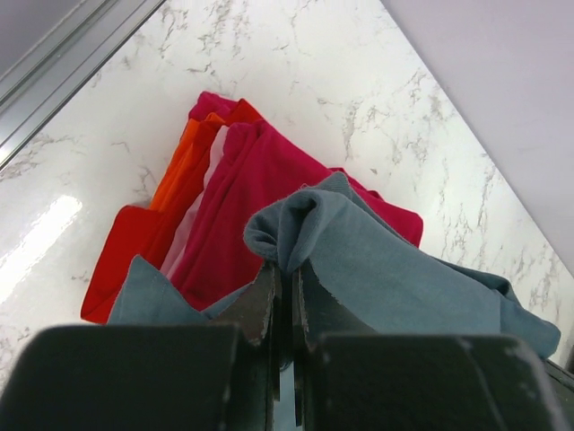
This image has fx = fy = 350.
what depth is the spot at [154, 207] at
Measure in mm. Leave out the unit.
=> 305
what depth is the spot at [230, 236] at
Measure in mm. Leave out the unit.
=> 260
what depth is the spot at [290, 60] at
Measure in mm. Leave out the unit.
=> 384
what depth is the spot at [332, 125] at
Measure in mm. Leave out the unit.
=> 414
what depth is the spot at [521, 266] at
Measure in mm. Leave out the unit.
=> 617
